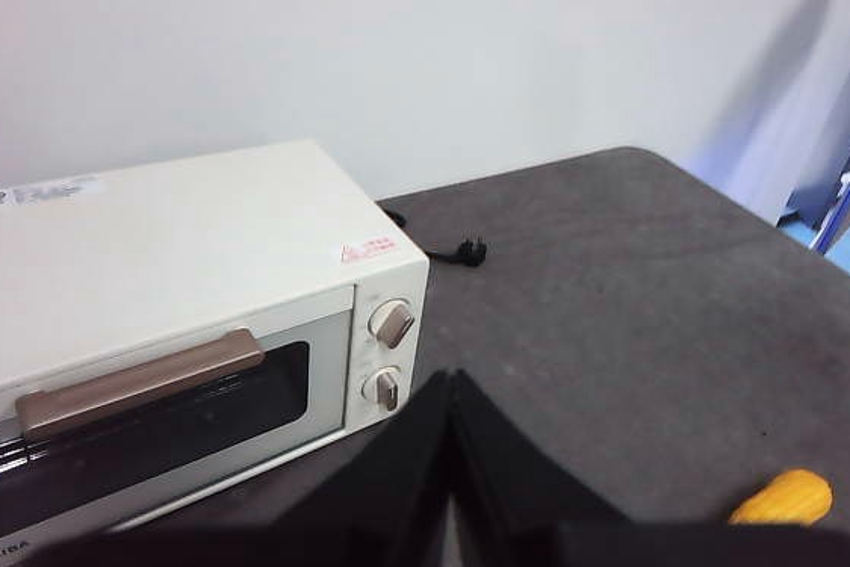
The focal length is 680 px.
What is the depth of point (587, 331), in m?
0.791
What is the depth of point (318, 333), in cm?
50.0
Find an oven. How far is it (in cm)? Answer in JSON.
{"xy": [179, 300], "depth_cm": 44.5}
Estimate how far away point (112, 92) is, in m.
0.690
